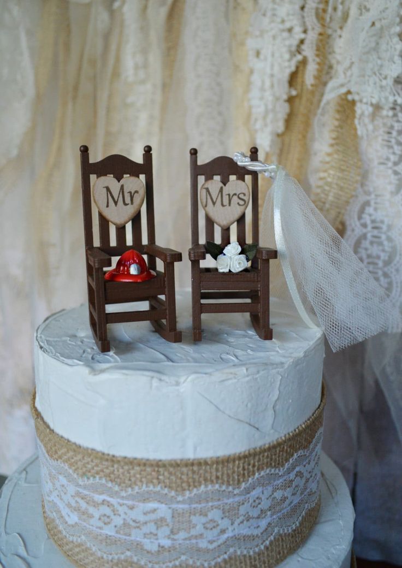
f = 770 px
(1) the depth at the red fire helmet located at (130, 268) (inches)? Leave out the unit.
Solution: 16.4
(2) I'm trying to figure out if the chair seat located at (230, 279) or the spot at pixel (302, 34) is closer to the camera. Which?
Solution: chair seat located at (230, 279)
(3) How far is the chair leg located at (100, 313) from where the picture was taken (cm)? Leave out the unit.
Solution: 40.1
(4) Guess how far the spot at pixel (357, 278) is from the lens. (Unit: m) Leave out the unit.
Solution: 0.445
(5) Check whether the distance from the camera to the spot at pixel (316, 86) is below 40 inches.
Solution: yes
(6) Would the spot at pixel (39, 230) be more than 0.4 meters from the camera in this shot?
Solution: yes
